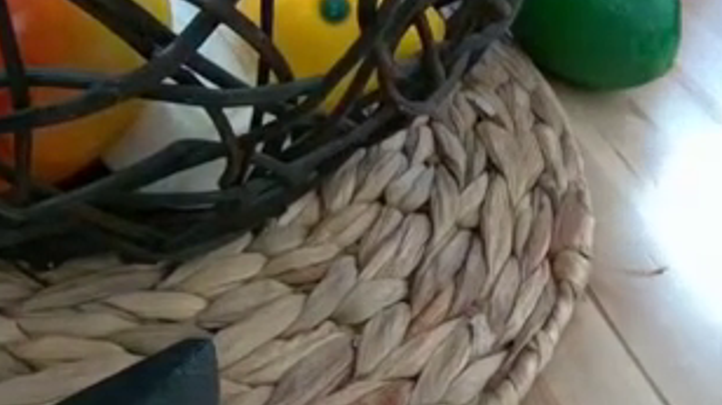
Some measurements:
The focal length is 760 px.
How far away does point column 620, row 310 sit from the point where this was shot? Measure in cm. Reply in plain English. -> From the lens, point column 620, row 310 is about 23.8 cm away.
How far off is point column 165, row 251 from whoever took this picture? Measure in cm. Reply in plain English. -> Point column 165, row 251 is at a depth of 19.7 cm.
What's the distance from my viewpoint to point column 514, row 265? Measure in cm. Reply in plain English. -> Relative to the camera, point column 514, row 265 sits at a depth of 22.9 cm.
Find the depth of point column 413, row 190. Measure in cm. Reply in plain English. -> From the lens, point column 413, row 190 is about 24.0 cm away.
